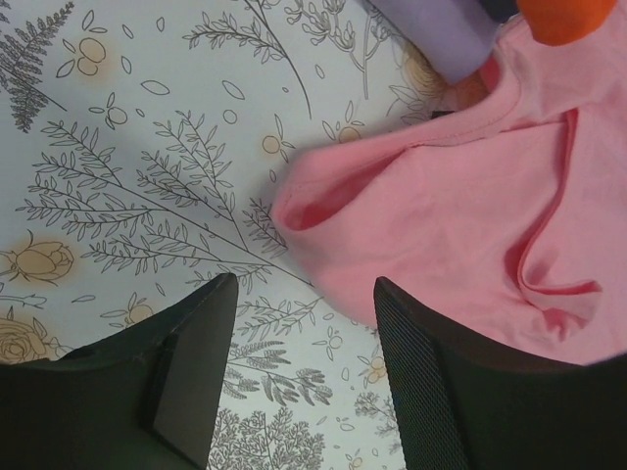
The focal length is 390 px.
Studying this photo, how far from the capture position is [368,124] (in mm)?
197

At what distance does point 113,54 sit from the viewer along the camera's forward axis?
0.478ft

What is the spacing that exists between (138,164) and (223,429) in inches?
5.57

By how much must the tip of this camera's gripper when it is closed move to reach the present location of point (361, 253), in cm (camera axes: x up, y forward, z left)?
(1.1, 3.6, -2.8)

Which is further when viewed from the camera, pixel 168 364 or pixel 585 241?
pixel 585 241

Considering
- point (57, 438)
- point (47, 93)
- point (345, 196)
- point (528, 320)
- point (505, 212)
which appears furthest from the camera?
point (528, 320)

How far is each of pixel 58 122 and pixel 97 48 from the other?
3.2cm

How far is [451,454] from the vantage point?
0.073 m

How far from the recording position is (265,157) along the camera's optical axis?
0.586ft

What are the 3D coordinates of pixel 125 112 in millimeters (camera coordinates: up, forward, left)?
(50, 152, 72)

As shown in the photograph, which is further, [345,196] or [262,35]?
[345,196]

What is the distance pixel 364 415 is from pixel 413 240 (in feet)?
0.389

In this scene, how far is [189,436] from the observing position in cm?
9.3

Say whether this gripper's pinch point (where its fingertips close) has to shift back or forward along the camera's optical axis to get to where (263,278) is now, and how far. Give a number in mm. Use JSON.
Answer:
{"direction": "forward", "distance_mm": 42}

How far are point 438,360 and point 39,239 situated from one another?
0.152 metres

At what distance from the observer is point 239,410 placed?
0.203 metres

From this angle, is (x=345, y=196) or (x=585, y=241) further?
(x=585, y=241)

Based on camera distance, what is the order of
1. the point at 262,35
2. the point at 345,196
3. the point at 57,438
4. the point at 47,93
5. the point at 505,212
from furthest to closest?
the point at 505,212
the point at 345,196
the point at 262,35
the point at 47,93
the point at 57,438

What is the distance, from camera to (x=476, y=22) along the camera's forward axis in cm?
18.3

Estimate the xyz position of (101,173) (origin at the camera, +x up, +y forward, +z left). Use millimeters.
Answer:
(26, 153, 82)

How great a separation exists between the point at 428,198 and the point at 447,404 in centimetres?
15.1

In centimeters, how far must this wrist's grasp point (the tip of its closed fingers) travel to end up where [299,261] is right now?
4.1

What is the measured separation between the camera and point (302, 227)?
0.186 metres

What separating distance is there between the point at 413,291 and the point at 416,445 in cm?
13.7

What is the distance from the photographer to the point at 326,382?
22.3cm

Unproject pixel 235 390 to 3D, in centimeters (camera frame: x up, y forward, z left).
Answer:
(-7.9, 20.0, 3.7)

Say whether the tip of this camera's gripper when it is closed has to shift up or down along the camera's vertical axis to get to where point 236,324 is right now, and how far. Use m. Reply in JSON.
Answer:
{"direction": "down", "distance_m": 0.025}
